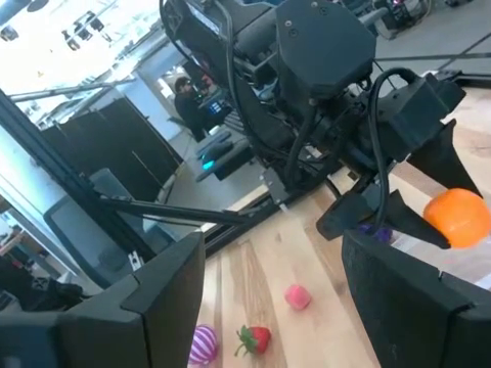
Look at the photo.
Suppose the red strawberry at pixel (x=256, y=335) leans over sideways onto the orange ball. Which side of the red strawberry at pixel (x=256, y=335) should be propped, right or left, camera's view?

Right.

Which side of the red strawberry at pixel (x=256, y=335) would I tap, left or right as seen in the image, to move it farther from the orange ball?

Right.

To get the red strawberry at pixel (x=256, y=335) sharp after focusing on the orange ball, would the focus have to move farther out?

Yes.

